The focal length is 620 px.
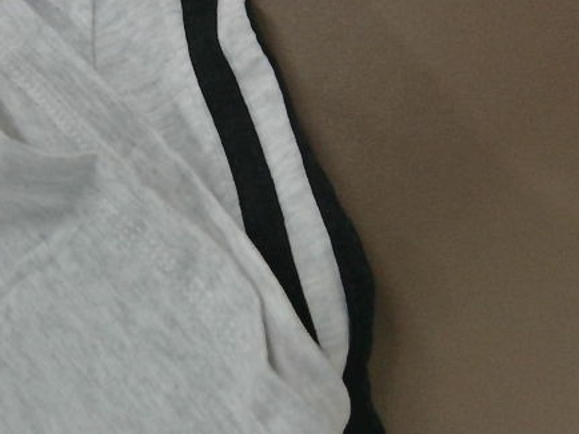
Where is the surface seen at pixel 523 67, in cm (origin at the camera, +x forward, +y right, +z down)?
(19.2, 7.1, -4.6)

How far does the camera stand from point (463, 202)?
0.195 metres

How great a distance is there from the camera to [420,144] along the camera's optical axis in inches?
7.68

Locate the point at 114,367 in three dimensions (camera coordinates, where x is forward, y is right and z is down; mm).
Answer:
(200, -57, 49)

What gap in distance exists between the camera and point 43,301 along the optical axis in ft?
0.658

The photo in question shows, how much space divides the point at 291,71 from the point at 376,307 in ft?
0.260

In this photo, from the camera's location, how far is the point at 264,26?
0.196 metres

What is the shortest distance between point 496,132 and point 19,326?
0.544 feet

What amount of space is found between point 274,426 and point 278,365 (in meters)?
0.017

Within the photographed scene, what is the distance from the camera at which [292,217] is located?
0.630ft

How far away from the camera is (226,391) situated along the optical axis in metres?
0.193

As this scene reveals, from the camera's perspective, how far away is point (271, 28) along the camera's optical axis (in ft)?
0.644

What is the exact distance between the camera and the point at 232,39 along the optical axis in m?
0.193

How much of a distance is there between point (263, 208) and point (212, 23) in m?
0.062

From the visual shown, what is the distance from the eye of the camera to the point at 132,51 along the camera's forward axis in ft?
0.651

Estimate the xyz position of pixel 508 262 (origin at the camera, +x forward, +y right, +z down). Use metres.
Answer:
(0.195, 0.066, 0.014)

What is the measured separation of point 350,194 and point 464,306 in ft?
0.159

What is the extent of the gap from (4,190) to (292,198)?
9.4cm
